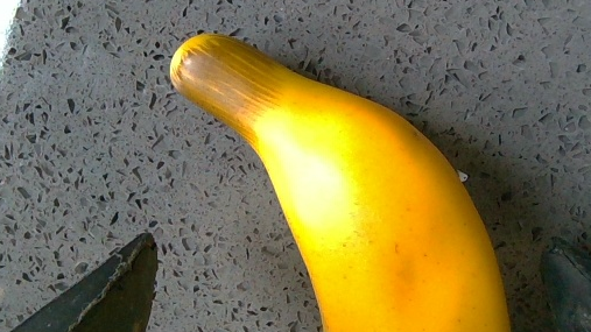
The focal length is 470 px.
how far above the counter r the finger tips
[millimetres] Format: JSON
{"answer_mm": 20}
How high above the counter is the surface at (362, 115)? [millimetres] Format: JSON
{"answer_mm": 24}
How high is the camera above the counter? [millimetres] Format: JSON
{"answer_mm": 118}
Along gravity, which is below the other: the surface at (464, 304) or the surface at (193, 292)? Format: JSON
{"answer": "surface at (193, 292)"}
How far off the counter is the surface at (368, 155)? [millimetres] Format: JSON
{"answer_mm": 29}
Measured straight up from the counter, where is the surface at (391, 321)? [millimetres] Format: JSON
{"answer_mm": 36}
